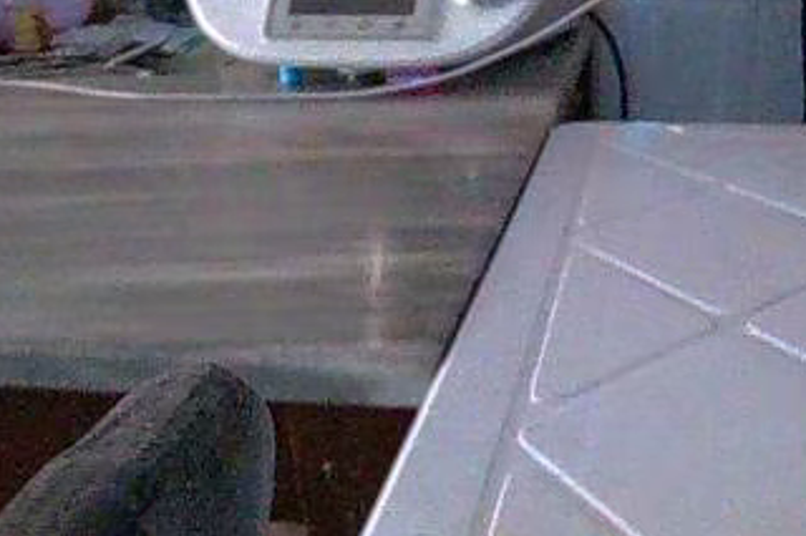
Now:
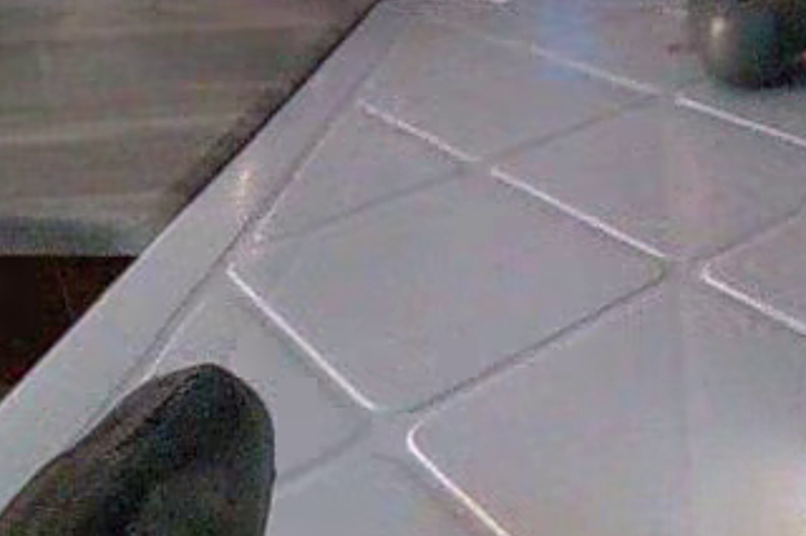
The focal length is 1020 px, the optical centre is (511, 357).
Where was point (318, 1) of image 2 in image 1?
[492, 126]
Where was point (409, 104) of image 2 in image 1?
[630, 247]
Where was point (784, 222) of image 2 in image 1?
out of view
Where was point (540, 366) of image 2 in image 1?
out of view
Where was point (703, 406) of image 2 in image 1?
out of view
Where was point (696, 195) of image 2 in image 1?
out of view
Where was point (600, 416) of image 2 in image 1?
out of view
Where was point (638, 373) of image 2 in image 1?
out of view
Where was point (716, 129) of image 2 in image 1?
out of view
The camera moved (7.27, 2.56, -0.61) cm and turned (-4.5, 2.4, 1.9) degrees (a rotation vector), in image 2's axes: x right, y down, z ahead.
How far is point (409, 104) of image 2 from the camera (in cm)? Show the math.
Match in image 1: (630, 247)
Lens distortion: small
Corrected for the turn = (630, 247) rotated by (4.5, -2.4, -1.9) degrees = (583, 162)
Parallax in x = 583 - 409 = 174 px
Pixels from centre = 583 - 511 = 72 px
Depth = (focal length * move right - pixels from centre * move ahead) / parallax = (1020 * 7.27 - 72 * (-0.61)) / 174 = (7415.4 - (-43.92)) / 174 = 7459.32 / 174 = 42.9 cm
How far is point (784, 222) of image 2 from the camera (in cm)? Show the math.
Match in image 1: out of view, so can't triangulate
Depth ~ 31.1 cm
